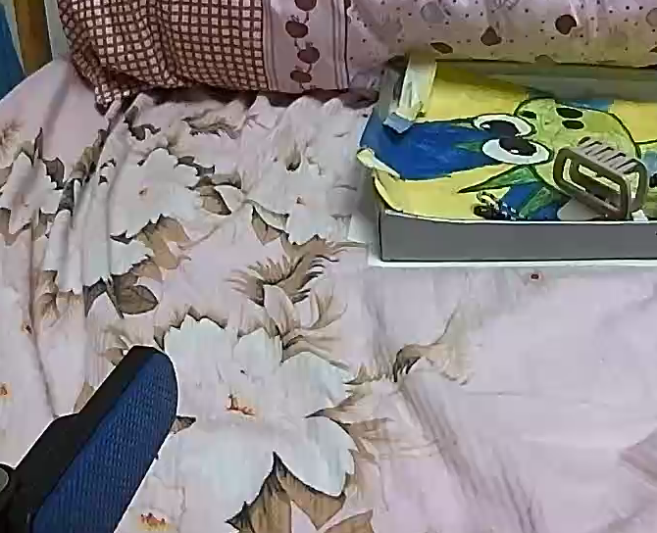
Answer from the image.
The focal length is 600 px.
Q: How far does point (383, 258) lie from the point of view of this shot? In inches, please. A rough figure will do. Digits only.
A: 14
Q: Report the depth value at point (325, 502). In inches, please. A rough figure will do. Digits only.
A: 9
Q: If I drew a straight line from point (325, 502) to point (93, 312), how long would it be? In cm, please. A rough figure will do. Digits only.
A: 15
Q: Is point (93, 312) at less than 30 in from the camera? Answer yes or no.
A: yes
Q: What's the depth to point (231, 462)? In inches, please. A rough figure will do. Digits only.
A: 10
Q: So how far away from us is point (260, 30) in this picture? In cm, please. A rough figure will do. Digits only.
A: 47
